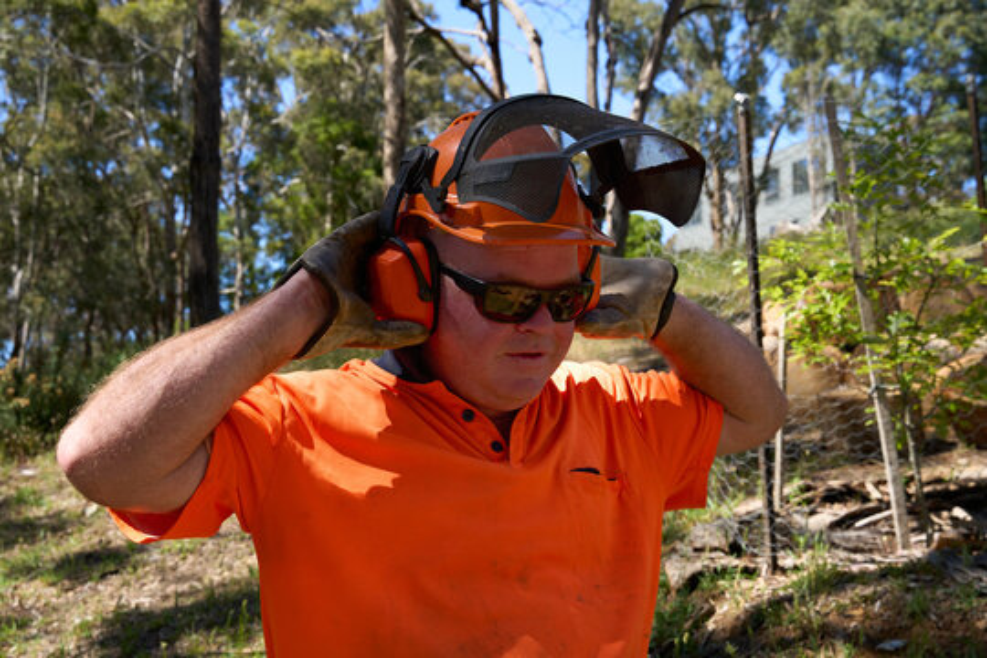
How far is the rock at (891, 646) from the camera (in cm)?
299.2
